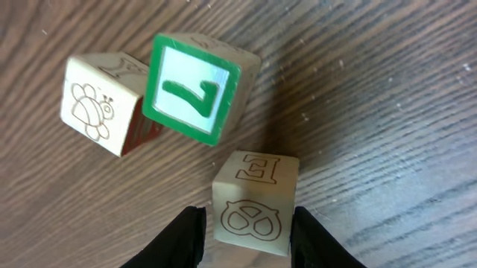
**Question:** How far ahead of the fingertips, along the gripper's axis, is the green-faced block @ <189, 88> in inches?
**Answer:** 0.2 inches.

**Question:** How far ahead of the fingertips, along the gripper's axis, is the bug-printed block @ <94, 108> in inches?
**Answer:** 0.6 inches.

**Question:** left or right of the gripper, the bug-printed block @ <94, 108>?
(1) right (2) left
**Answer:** (2)

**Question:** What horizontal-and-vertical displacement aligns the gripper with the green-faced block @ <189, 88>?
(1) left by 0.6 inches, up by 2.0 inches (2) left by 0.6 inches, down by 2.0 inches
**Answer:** (1)

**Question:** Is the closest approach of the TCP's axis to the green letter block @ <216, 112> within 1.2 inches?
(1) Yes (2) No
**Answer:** (2)

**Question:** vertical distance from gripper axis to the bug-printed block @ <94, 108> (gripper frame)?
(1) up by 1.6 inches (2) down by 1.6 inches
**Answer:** (1)

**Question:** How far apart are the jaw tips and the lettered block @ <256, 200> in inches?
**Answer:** 0.5 inches.

